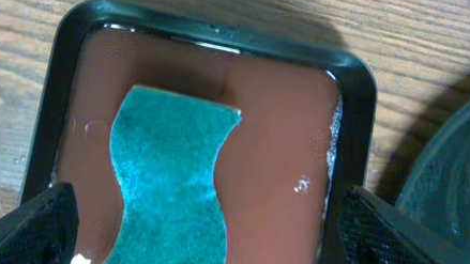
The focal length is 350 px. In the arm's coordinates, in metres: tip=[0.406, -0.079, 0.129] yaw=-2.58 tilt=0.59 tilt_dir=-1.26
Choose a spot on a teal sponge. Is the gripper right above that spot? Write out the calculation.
Teal sponge: pixel (169, 171)
Spot straight below the gripper: (176, 159)
Offset right in the picture ≈ -0.003 m
Offset up in the picture ≈ -0.007 m
Picture right, in the arm's axes = (cos(yaw), sin(yaw)) = (cos(-2.58), sin(-2.58)) = (-0.846, -0.533)
Picture up, in the arm's axes = (-sin(yaw), cos(yaw)) = (0.533, -0.846)
Move = offset right × picture right + offset up × picture up = -0.003 × (-0.846, -0.533) + (-0.007) × (0.533, -0.846) = (-0.001, 0.008) m
Goal = tip + move = (0.406, -0.079) + (-0.001, 0.008) = (0.405, -0.071) m
Length of the move = √((-0.001)² + 0.008²) = 0.008 m
Lined up (within 0.02 m)? 0.008 < 0.02, so yes
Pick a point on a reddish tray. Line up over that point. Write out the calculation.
Reddish tray: pixel (217, 32)
Spot straight below the gripper: (176, 159)
Offset right in the picture ≈ 0.024 m
Offset up in the picture ≈ 0.075 m
Picture right, in the arm's axes = (cos(yaw), sin(yaw)) = (cos(-2.58), sin(-2.58)) = (-0.846, -0.533)
Picture up, in the arm's axes = (-sin(yaw), cos(yaw)) = (0.533, -0.846)
Move = offset right × picture right + offset up × picture up = 0.024 × (-0.846, -0.533) + 0.075 × (0.533, -0.846) = (0.020, -0.076) m
Goal = tip + move = (0.406, -0.079) + (0.020, -0.076) = (0.426, -0.155) m
Length of the move = √(0.020² + (-0.076)²) = 0.079 m
Lined up before moving (within 0.02 m)? 0.079 ≥ 0.02, so no
